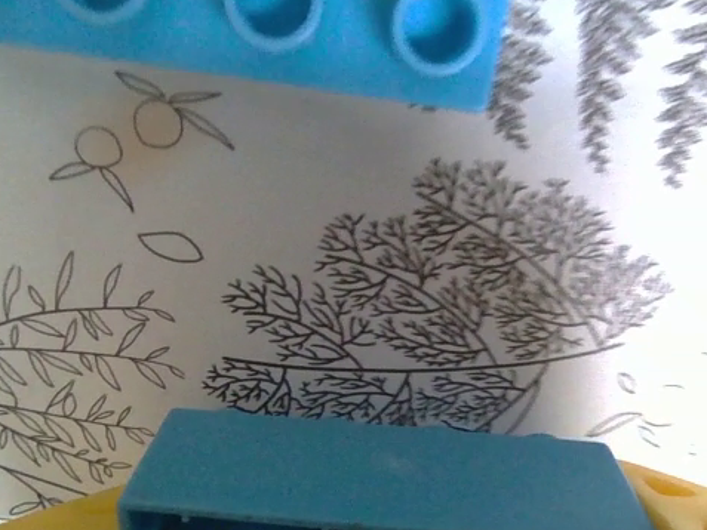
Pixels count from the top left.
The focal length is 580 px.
what depth is the blue brick @ [386, 499] at
In inches, please. Answer: 2.8 in
Is it the case that the spot at pixel [544, 526] lies farther from the camera than the spot at pixel [163, 327]? Answer: No
distance camera the spot at pixel [535, 474]
In inches, please. Answer: 3.0 in
Please tell me the depth of the spot at pixel [311, 529] as seen from the camera. In inches, please. Answer: 2.9 in
Estimate the true distance between the blue brick @ [386, 499] and the spot at pixel [311, 529]. In inches, please. Answer: 0.4 in
Tell me how far it is between the spot at pixel [544, 526] and the spot at pixel [504, 70]. In inches, please. Answer: 2.4 in
What's the depth of the spot at pixel [504, 70] in this frame, in inches? Answer: 3.2 in
the camera and the spot at pixel [590, 366] less than 5 in apart? Answer: Yes
